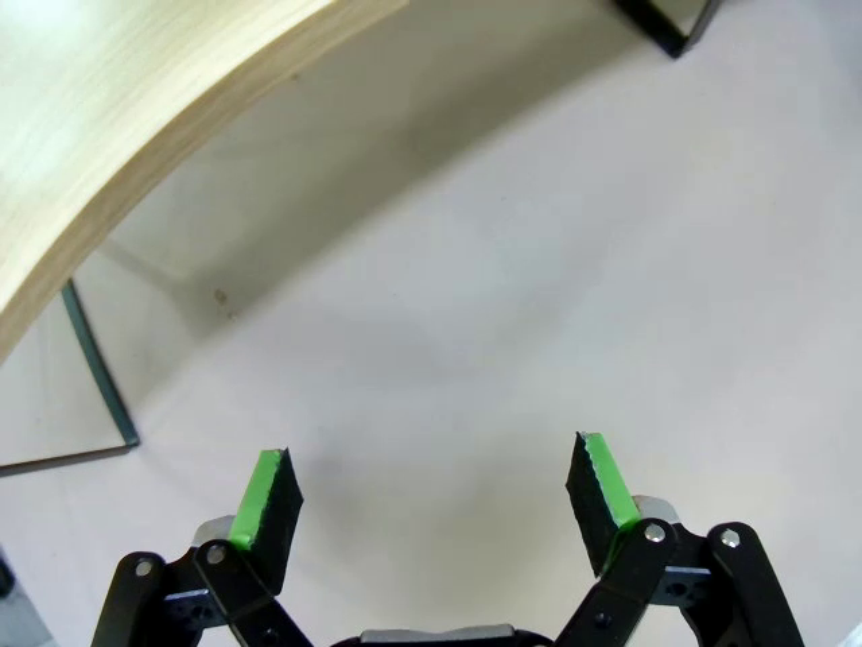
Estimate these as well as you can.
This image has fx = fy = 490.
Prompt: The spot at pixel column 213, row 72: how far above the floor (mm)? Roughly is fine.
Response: 159 millimeters.

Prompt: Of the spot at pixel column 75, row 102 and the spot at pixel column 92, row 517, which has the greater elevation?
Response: The spot at pixel column 75, row 102.

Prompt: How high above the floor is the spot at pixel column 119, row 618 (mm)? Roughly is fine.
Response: 176 millimeters.

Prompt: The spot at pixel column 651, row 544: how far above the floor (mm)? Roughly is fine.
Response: 145 millimeters.

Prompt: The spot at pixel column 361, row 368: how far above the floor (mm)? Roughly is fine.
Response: 0 millimeters.

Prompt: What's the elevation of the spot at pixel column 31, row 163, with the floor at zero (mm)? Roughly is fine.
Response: 159 millimeters.

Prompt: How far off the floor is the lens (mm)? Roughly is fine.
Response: 240 millimeters.

